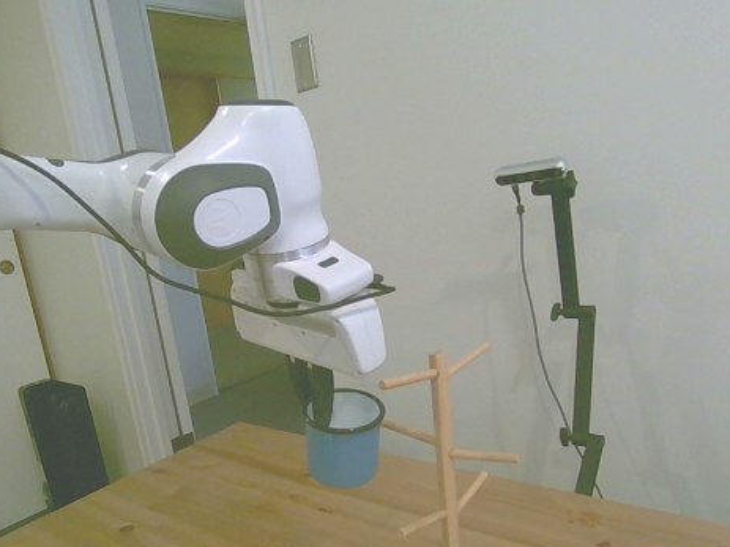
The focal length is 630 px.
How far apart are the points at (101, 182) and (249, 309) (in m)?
0.199
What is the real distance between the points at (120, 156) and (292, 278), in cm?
20.2
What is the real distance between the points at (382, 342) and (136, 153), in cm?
29.4
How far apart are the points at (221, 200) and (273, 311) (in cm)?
17.3
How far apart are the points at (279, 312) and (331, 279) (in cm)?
10.6
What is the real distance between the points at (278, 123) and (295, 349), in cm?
22.5
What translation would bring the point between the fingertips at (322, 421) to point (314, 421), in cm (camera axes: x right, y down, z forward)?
-0.9, -0.1, -0.9
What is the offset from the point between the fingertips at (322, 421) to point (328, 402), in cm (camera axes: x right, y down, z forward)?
0.7, -2.3, -1.8
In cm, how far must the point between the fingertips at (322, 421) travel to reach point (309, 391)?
4.8
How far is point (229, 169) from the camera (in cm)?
50.8
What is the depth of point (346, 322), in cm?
56.5
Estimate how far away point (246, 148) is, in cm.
52.5
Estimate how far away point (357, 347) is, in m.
0.575
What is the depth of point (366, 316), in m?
0.578
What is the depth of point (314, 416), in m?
0.695
